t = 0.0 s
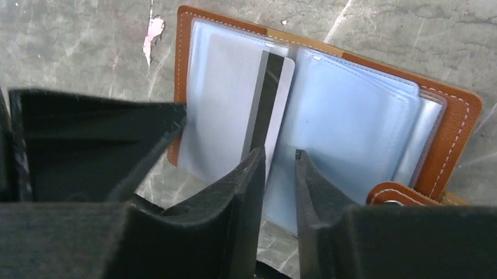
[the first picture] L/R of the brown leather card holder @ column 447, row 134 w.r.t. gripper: right
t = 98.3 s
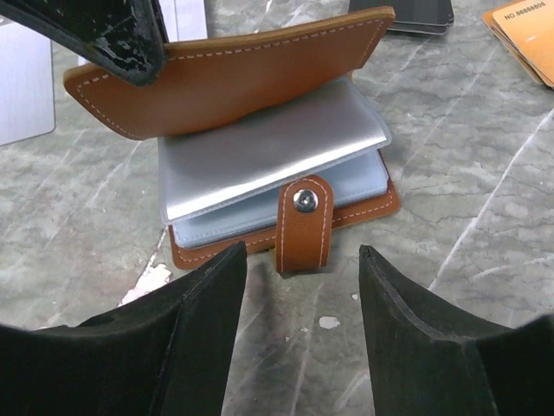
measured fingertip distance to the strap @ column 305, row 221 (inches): 0.5
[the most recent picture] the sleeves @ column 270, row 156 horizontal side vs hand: left
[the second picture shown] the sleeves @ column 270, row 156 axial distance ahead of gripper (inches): 1.1
